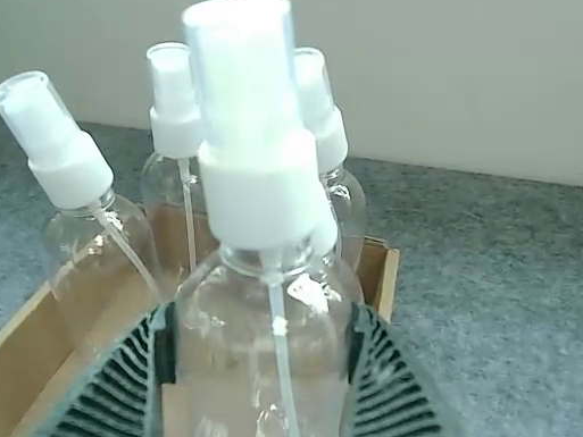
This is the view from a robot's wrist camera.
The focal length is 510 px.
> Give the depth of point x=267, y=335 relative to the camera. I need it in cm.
Depth: 10.8cm.
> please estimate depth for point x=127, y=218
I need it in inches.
Point x=127, y=218 sits about 7.5in away.
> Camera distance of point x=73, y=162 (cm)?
Estimated at 16.3cm.
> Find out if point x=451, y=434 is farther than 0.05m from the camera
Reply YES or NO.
YES
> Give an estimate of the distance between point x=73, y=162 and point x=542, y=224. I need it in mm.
About 296mm apart.
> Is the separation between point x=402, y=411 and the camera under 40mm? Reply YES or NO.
NO
